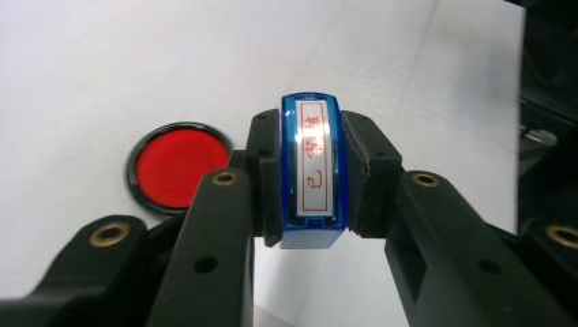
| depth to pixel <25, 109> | 200 mm |
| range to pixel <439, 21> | 335 mm |
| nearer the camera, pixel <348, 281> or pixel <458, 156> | pixel <348, 281> |
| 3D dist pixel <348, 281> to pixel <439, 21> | 313 mm |
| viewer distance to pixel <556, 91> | 677 mm |
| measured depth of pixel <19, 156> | 184 mm |
